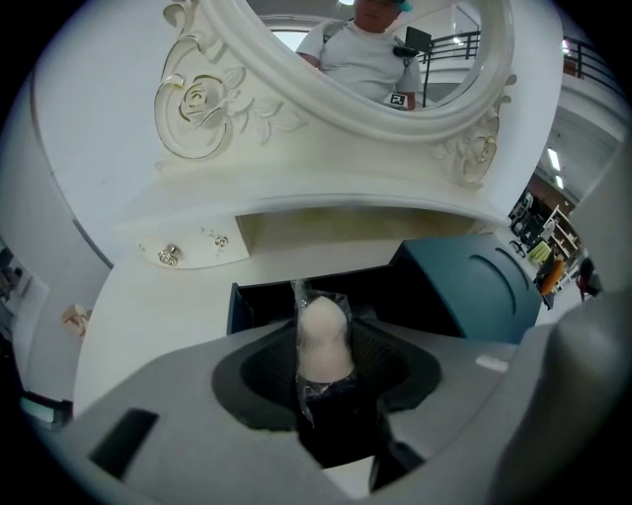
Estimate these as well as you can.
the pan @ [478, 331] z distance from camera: Not found.
